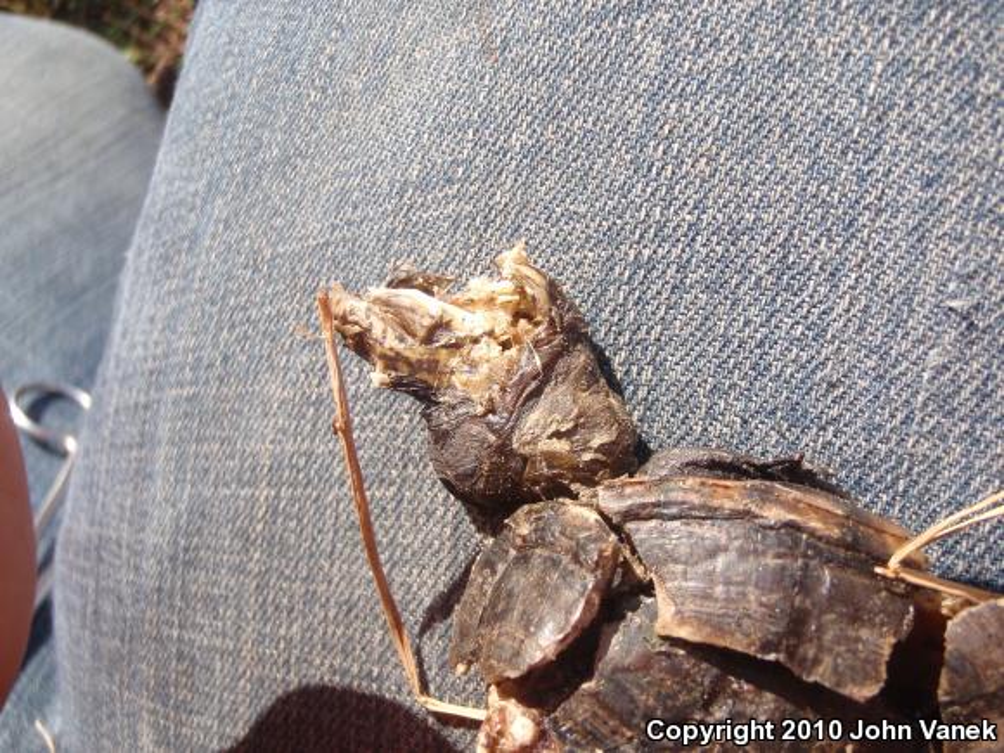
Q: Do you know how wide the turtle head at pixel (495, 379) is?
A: 2.6cm.
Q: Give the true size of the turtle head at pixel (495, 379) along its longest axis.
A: 4.0cm.
